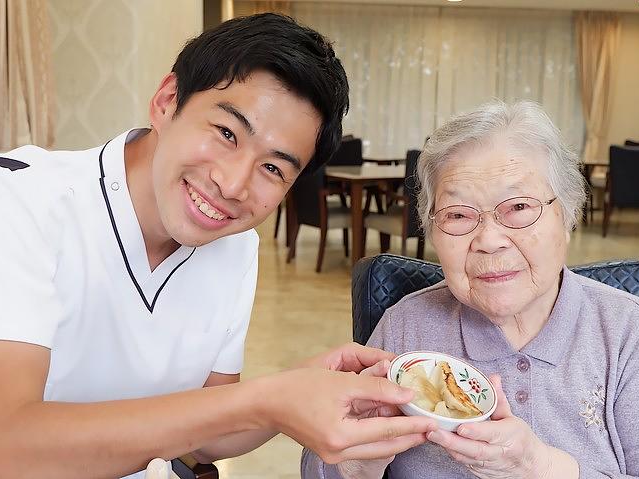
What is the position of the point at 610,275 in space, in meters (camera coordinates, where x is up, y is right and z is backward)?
(-0.08, 0.67, -1.71)

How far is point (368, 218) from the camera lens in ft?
20.8

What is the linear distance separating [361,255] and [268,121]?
5.14 meters

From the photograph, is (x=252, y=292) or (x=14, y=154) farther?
(x=252, y=292)

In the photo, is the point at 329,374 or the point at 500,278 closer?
the point at 329,374

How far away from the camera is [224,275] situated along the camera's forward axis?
4.83 ft

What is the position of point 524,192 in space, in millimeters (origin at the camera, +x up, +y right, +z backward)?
(88, 383, -1381)

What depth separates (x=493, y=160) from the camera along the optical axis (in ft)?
4.58

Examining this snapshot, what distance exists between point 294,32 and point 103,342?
64 cm

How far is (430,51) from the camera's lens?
39.9 feet

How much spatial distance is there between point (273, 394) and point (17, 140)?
8.62 ft

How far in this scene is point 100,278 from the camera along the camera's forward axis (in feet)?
4.20

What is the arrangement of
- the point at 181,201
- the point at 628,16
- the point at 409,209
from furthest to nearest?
the point at 628,16, the point at 409,209, the point at 181,201

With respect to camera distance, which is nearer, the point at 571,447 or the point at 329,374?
the point at 329,374

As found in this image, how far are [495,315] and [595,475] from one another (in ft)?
1.07

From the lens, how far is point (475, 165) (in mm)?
1403

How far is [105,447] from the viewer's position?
1005 mm

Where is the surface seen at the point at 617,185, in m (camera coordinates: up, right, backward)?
(0.63, 3.45, -8.56)

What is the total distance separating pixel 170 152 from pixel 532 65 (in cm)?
1191

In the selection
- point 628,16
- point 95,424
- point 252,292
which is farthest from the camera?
point 628,16

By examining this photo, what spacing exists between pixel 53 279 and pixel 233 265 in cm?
38

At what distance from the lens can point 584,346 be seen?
1401 mm

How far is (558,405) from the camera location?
1.37 metres
